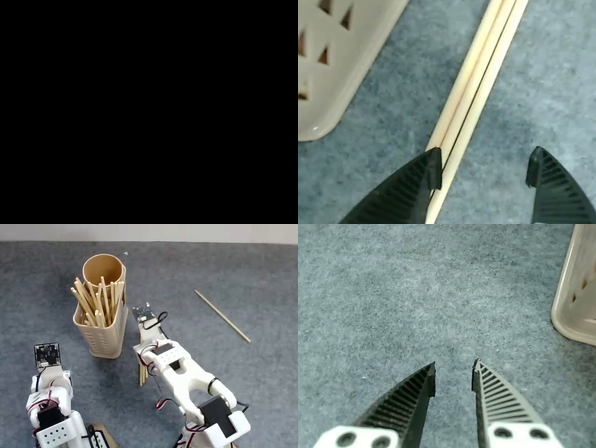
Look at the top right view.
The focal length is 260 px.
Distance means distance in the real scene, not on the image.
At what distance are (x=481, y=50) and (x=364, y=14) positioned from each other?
0.057 meters

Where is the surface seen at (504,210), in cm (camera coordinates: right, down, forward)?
(2.8, 4.9, 12.8)

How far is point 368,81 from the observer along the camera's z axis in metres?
0.133

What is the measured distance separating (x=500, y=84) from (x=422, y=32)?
0.048m

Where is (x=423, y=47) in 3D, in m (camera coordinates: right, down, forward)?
(-0.012, -0.033, 0.132)

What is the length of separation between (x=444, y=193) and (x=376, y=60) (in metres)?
0.075

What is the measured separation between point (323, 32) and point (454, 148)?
0.248 feet

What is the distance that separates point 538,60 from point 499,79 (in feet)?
0.074

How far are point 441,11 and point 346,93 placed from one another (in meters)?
0.062

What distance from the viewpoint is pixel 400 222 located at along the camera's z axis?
0.277 ft

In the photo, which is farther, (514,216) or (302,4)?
(514,216)

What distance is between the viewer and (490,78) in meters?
0.130

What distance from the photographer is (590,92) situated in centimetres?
12.8

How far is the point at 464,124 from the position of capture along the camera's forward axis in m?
0.130

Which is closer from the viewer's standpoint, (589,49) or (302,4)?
(302,4)

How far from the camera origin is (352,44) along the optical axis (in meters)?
0.115

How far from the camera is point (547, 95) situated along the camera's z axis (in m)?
0.129

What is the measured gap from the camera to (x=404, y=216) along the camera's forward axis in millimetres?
87

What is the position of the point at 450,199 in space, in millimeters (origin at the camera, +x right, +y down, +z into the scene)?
(2, 43, 130)

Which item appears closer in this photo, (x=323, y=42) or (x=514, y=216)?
(x=323, y=42)

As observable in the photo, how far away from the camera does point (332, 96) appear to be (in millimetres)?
124
